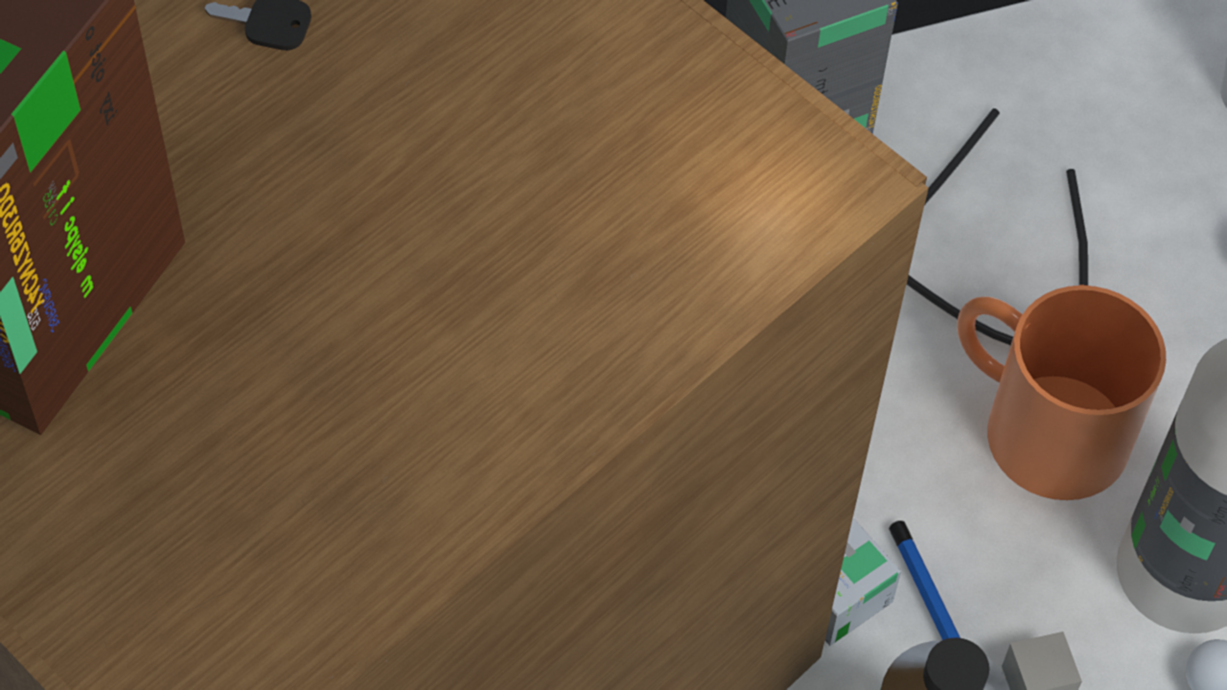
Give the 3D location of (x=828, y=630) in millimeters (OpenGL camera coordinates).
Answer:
(114, -151, -1345)

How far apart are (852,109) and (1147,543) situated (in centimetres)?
32.2

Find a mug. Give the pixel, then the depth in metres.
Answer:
(1077, 369), 1.434 metres

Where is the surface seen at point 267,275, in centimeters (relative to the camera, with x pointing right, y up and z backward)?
(-13.0, 2.6, -95.4)

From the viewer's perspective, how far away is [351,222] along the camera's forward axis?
96.7 centimetres

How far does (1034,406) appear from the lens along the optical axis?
1.34m

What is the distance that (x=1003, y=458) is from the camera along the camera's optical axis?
4.618ft

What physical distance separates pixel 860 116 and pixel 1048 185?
0.12 metres

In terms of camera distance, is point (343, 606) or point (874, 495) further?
point (874, 495)

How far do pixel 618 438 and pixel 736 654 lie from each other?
0.33 metres

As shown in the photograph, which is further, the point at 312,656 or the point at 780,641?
the point at 780,641

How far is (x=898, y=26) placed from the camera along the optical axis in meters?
2.79

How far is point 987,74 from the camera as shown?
1.56 meters

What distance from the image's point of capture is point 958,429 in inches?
56.27

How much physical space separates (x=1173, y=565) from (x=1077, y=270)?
0.23 meters

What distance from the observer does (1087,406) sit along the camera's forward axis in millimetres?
1435

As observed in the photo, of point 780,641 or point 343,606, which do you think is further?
point 780,641

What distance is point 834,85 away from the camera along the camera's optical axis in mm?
1457
